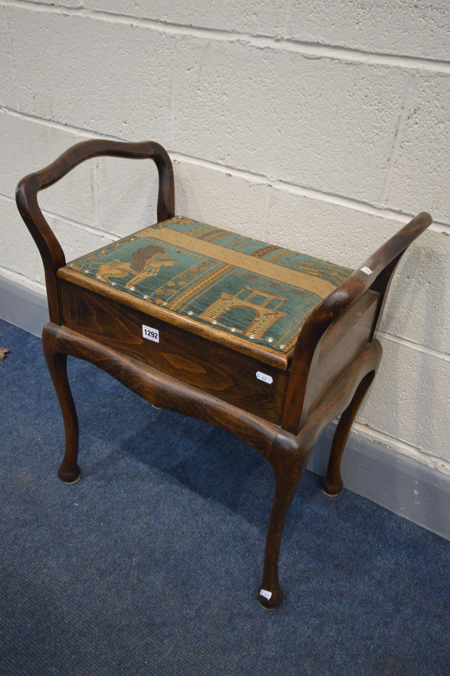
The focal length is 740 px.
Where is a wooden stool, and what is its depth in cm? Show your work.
Position in the image: (216, 329)
Opposite edges: (20, 211), (358, 407)
Span in pixels = sqrt((358 - 20)^2 + (407 - 211)^2) = 391 px
Actual span: about 69.7 cm
Distance = focal length * actual span / span in pixels = 740 * 69.7 / 391 = 131.9 cm
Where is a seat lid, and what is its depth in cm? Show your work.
Position in the image: (212, 283)
Opposite edges: (59, 269), (317, 303)
Span in pixels = sqrt((317 - 59)^2 + (303 - 269)^2) = 260 px
Actual span: about 46.9 cm
Distance = focal length * actual span / span in pixels = 740 * 46.9 / 260 = 133.5 cm
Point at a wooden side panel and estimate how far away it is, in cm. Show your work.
Position in the image: (176, 352)
Opposite edges: (61, 299), (282, 401)
Span in pixels = sqrt((282 - 61)^2 + (401 - 299)^2) = 243 px
Actual span: about 42.7 cm
Distance = focal length * actual span / span in pixels = 740 * 42.7 / 243 = 130.0 cm
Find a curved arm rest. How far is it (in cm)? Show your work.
Position in the image: (336, 307)
Opposite edges: (281, 424), (422, 211)
Span in pixels = sqrt((422 - 281)^2 + (424 - 211)^2) = 255 px
Actual span: about 39.4 cm
Distance = focal length * actual span / span in pixels = 740 * 39.4 / 255 = 114.3 cm
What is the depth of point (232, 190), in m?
1.595
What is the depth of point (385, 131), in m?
1.365
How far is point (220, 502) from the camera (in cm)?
165.9
